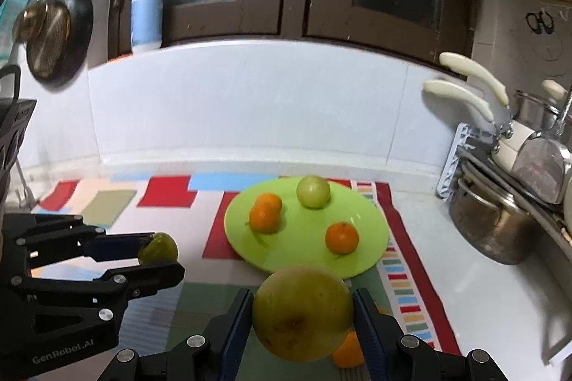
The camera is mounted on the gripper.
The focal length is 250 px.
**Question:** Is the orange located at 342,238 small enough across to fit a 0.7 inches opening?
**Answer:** no

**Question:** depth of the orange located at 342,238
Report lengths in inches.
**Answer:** 11.4

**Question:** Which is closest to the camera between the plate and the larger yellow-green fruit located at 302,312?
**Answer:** larger yellow-green fruit

